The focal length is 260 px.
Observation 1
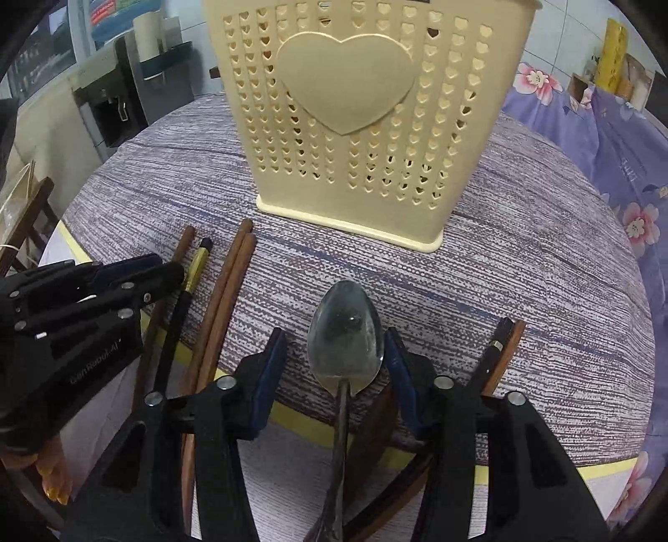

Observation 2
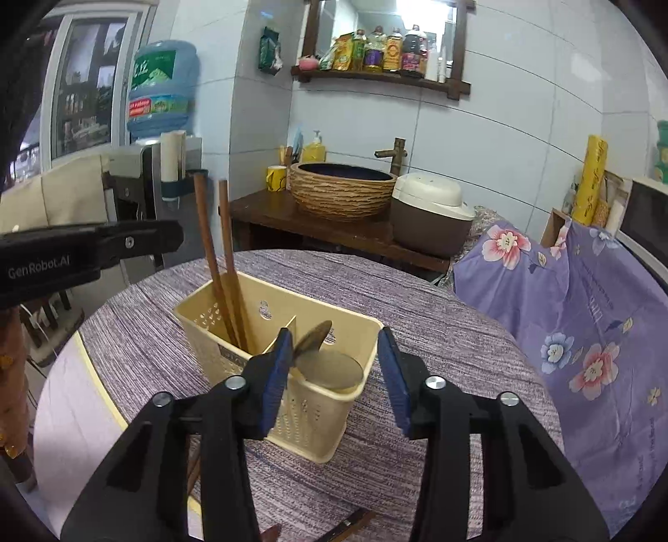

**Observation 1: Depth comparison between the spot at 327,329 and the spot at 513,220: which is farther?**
The spot at 513,220

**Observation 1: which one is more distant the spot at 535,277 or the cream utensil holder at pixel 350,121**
The spot at 535,277

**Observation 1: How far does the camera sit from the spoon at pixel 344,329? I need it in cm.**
Approximately 11.0 cm

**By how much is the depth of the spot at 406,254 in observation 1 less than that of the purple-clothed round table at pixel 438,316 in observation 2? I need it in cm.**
26.5 cm

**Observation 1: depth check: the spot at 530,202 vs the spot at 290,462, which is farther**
The spot at 530,202

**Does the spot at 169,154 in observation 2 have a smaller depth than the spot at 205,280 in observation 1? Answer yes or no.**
No

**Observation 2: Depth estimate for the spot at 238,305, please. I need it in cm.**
Approximately 21.6 cm

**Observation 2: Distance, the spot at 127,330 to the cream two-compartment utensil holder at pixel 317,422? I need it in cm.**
Approximately 35.0 cm

